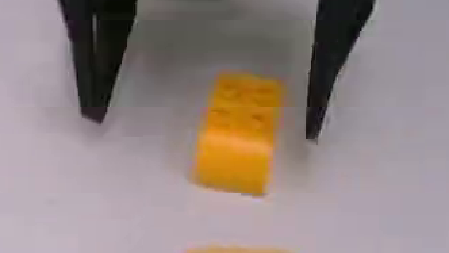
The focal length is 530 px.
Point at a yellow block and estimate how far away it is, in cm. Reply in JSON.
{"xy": [235, 137], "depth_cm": 22.6}
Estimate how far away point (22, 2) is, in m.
0.318
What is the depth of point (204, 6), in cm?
30.9
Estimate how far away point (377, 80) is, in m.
0.270
